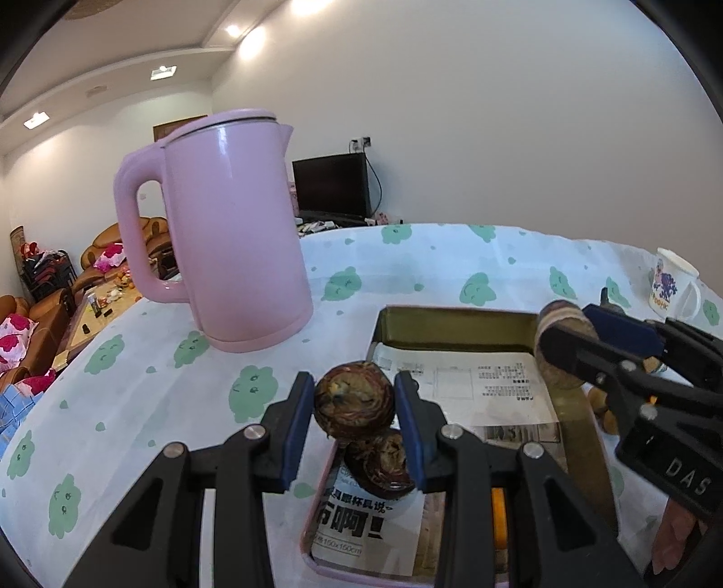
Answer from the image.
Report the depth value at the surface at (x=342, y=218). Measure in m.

Its depth is about 1.836 m.

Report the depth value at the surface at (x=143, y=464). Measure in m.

Its depth is about 0.140 m.

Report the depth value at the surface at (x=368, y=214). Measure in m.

Its depth is about 1.699 m.

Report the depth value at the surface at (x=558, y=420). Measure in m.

Its depth is about 0.151 m.

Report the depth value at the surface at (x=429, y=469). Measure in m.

Its depth is about 0.067 m.

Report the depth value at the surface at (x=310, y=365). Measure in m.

Its depth is about 0.239 m.

